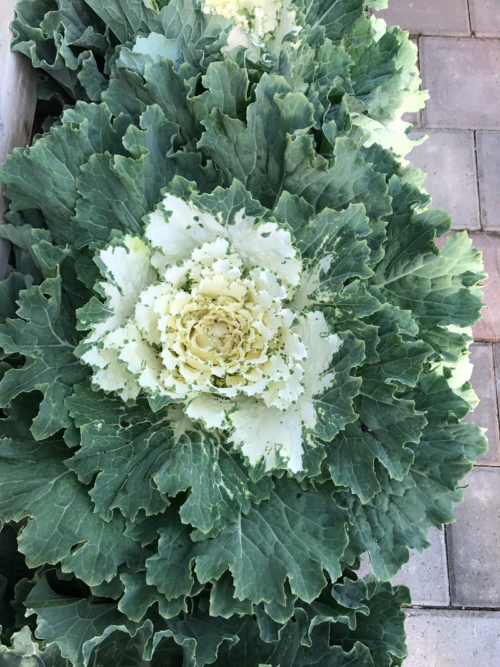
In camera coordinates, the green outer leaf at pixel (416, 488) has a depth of 66.3 cm.
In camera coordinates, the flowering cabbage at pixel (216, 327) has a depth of 65.1 cm.
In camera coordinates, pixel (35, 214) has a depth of 68.4 cm.
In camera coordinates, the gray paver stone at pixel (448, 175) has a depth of 100.5 cm.
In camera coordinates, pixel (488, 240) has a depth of 99.0 cm.
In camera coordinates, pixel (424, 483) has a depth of 66.1 cm.
